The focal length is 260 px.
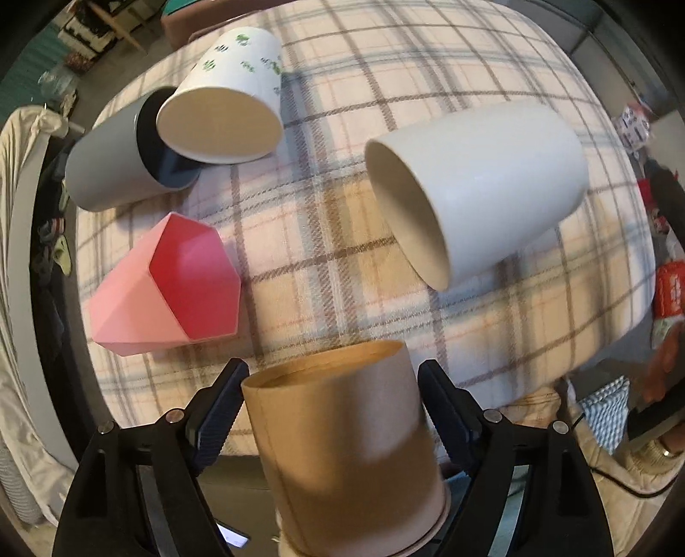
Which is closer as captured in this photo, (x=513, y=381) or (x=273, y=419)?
(x=273, y=419)

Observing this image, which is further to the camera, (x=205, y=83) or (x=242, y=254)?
(x=242, y=254)

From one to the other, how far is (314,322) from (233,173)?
0.108 meters

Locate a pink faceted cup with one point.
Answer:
[171, 278]

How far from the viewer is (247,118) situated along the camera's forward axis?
0.351 feet

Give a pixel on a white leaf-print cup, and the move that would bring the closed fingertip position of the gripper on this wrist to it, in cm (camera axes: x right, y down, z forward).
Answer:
(227, 103), offset (-4.9, -12.4, -3.8)

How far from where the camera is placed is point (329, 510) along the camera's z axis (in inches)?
2.73

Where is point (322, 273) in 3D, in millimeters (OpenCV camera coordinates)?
(-6, -11, 145)

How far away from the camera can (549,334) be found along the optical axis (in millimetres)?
130

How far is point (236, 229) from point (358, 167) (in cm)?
8.2

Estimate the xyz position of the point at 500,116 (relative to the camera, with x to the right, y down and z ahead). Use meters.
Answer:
(0.066, -0.069, 0.070)

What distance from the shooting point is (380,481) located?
0.072 meters

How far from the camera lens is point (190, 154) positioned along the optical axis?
0.131 m

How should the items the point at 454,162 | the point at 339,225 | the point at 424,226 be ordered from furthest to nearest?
1. the point at 339,225
2. the point at 424,226
3. the point at 454,162

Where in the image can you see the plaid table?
(385, 56)

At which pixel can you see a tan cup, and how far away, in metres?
[346, 445], 0.073 metres

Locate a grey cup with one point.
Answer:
(115,154)

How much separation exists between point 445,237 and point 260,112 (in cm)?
10.4

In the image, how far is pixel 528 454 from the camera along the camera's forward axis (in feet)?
0.176

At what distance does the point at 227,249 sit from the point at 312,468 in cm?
12.9

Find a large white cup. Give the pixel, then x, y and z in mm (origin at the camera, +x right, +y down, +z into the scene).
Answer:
(479, 189), at (46, -33, 70)

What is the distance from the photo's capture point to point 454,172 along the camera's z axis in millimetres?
69

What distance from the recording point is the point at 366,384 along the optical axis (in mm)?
78
